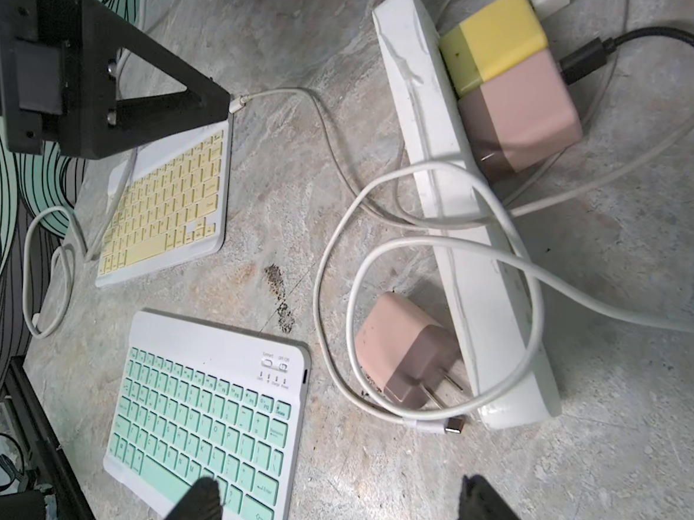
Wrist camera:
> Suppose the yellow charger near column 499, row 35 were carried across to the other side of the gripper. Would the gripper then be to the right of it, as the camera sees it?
yes
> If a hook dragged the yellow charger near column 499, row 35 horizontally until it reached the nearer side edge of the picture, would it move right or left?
right
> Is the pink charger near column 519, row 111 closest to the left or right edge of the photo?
right
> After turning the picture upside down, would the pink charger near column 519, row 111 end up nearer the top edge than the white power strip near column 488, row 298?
no
